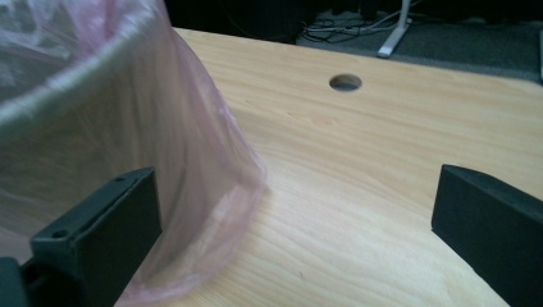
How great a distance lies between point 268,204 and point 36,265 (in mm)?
255

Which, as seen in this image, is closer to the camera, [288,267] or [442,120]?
[288,267]

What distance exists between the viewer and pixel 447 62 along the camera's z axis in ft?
5.05

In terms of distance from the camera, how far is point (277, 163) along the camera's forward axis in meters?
0.34

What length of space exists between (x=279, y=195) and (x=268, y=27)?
1646 millimetres

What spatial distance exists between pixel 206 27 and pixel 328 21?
3.029 feet

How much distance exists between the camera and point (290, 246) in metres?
0.27

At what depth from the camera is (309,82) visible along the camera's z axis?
444 millimetres

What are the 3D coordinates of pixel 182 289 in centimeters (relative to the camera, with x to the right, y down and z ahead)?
(-8.0, 12.4, 25.1)

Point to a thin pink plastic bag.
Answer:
[200,169]

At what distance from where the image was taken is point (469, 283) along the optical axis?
226mm

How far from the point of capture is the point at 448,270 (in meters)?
0.23

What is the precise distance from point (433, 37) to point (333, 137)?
180.1 cm

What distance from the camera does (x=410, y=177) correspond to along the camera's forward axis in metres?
0.30

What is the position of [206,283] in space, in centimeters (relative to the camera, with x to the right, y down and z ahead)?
(-5.8, 11.8, 25.2)

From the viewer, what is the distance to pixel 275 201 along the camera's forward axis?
0.30 metres

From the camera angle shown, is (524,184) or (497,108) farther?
(497,108)

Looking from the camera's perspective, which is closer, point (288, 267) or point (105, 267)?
point (105, 267)
